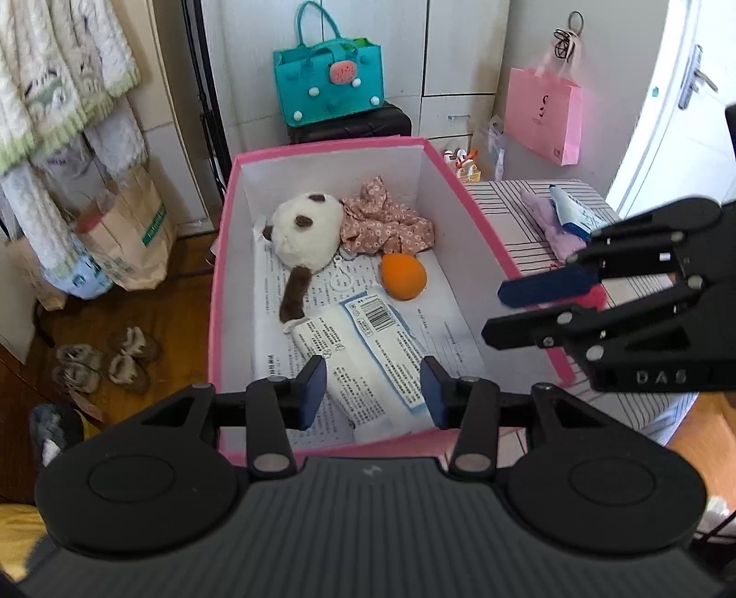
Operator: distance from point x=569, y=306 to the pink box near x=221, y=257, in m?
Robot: roughly 0.22 m
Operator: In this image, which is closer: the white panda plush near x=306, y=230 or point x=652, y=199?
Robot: the white panda plush near x=306, y=230
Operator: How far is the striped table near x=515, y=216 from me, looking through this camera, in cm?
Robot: roughly 43 cm
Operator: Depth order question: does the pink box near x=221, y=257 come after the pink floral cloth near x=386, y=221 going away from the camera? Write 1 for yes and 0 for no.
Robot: 0
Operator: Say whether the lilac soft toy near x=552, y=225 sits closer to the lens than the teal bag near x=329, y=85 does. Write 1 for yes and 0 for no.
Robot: 1
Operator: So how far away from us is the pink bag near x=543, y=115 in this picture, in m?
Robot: roughly 0.89 m
